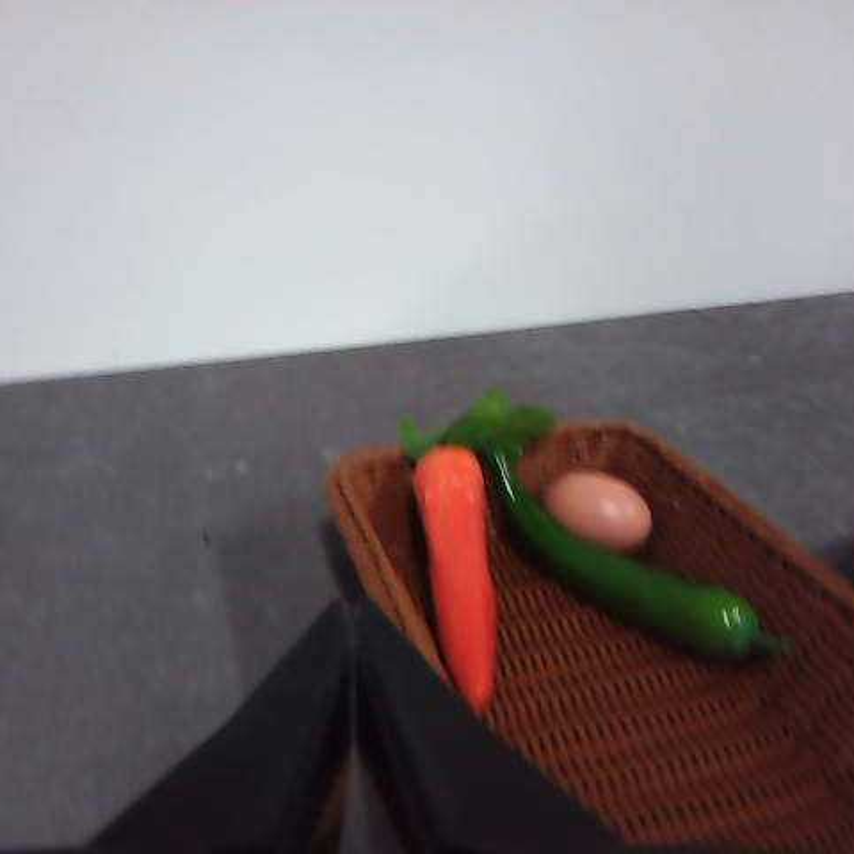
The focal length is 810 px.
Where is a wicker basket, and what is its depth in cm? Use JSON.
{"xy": [780, 751], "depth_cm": 33.5}
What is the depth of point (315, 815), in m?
0.089
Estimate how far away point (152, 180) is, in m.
0.662
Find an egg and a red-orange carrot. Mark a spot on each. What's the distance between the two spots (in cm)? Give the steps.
Egg: pixel (595, 506), depth ≈ 43.5 cm
Red-orange carrot: pixel (449, 481), depth ≈ 41.4 cm
Offset across the image ≈ 8.2 cm
Depth offset = 43.5 - 41.4 = 2.1 cm
Straight-line distance = √(offset across the image² + depth offset²) = √(8.2² + 2.1²) = 8.5 cm
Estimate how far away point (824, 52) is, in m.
0.744
